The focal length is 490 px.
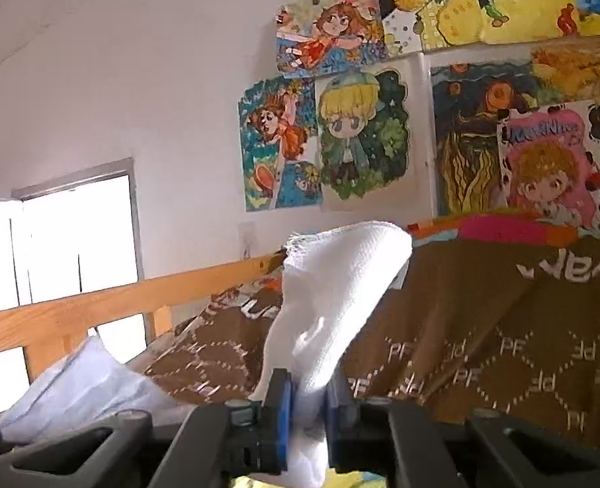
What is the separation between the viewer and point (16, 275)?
79.76 inches

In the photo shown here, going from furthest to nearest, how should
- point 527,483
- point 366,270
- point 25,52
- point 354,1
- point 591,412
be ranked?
point 25,52
point 354,1
point 591,412
point 366,270
point 527,483

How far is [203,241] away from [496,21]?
1062 mm

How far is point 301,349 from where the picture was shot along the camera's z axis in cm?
12.8

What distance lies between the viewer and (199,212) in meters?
1.527

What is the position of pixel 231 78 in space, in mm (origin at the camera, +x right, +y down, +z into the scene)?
(-210, -506, 1434)

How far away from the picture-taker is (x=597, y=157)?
3.137 ft

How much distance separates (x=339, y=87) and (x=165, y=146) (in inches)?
25.41

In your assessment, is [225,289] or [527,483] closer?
[527,483]

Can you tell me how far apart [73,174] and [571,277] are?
1.831 meters

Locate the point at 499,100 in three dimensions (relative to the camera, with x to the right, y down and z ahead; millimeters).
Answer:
(472, -344, 1063)

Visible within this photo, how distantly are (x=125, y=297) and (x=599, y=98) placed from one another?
3.545ft

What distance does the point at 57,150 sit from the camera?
1.902 m

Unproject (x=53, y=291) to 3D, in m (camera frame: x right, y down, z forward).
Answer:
(-1.108, 0.206, 2.000)

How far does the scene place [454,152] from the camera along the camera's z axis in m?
1.128

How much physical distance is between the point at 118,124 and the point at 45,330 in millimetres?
1245

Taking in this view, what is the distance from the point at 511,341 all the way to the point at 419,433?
576 mm

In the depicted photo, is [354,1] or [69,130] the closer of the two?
[354,1]

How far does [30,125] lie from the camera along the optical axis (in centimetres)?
201.5

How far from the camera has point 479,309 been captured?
25.05 inches

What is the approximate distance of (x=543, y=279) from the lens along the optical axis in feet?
2.105

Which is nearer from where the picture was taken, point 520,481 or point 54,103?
point 520,481

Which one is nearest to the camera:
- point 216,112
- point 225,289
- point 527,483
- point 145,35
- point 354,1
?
point 527,483
